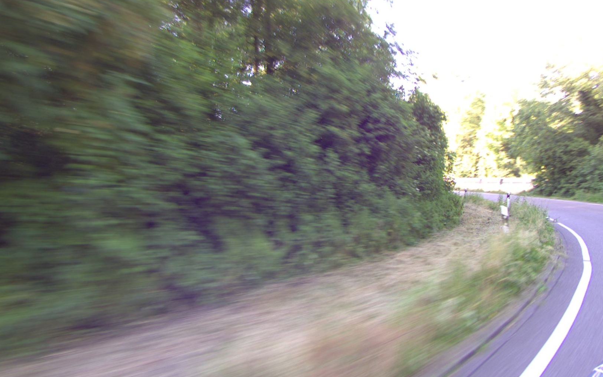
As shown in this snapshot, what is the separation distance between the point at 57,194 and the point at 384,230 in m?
7.06

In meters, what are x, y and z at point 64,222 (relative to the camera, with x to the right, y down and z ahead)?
(-3.25, 0.45, 5.15)

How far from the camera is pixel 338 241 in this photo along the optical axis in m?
7.66

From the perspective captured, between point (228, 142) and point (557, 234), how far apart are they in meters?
10.3

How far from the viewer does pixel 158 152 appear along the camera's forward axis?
589cm

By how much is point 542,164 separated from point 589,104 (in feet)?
20.7

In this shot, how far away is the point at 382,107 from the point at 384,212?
2.94m

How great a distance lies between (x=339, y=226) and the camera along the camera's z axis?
9126 millimetres

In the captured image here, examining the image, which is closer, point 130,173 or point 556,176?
point 130,173

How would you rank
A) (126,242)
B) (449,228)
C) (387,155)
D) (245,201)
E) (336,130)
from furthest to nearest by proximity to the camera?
1. (449,228)
2. (387,155)
3. (336,130)
4. (245,201)
5. (126,242)

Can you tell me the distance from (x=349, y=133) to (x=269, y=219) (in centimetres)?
319

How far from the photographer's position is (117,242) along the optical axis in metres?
4.48

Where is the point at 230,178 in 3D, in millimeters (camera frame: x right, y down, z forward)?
(-1315, -174, 6915)

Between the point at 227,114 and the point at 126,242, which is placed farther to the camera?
the point at 227,114

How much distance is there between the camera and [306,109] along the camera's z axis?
366 inches

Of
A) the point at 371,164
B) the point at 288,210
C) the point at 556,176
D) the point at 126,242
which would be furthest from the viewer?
the point at 556,176

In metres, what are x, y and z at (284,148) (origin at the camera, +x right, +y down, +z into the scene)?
(-0.39, -0.87, 8.42)

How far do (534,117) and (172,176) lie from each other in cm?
3689

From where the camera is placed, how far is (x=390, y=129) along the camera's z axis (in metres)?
10.5

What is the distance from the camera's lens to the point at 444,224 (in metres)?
14.1

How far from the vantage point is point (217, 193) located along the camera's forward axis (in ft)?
21.8

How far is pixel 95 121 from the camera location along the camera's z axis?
4968mm

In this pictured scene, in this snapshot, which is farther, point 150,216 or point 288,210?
point 288,210
